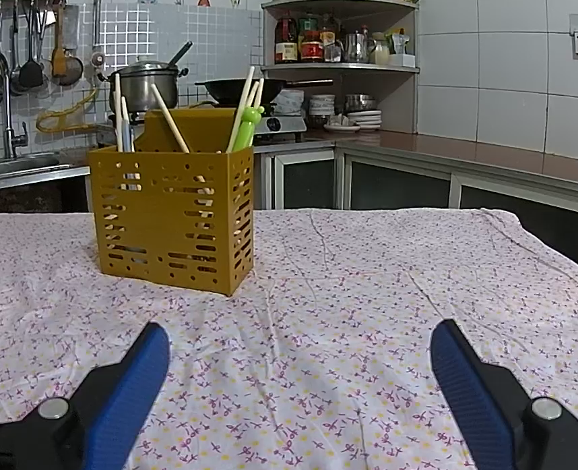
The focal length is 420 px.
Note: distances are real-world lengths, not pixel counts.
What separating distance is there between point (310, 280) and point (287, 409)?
0.18 meters

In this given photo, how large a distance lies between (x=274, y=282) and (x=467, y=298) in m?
0.19

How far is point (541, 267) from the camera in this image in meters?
0.41

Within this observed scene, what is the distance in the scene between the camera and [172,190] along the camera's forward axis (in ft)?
1.20

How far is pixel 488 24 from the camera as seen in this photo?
1.45 m

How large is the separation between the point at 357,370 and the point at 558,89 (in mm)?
1557

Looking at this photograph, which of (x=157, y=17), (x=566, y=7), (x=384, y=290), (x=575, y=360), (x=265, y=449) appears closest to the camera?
(x=265, y=449)

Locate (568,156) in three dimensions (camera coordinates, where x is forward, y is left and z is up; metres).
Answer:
(1.322, -1.082, 0.292)

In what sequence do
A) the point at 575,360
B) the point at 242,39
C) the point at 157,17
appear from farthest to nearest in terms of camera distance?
the point at 242,39
the point at 157,17
the point at 575,360

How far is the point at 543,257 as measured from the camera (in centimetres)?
43.1

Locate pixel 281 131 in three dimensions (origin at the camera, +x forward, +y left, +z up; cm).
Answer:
(147.1, 2.6, 37.5)

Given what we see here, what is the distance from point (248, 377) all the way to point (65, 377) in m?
0.13

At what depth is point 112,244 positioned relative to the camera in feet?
1.31

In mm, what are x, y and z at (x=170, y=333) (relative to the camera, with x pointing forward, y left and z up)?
(313, 93, -78)

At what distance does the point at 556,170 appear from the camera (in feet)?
3.31

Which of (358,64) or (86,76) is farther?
(358,64)

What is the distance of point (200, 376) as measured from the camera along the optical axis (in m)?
0.27

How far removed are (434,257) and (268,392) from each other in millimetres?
284

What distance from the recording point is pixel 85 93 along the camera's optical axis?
1454 mm

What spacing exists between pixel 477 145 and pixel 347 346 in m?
1.49

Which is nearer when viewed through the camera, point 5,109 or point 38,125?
point 5,109

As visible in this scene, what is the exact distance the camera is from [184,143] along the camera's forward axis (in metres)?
0.43

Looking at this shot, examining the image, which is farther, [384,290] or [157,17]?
[157,17]
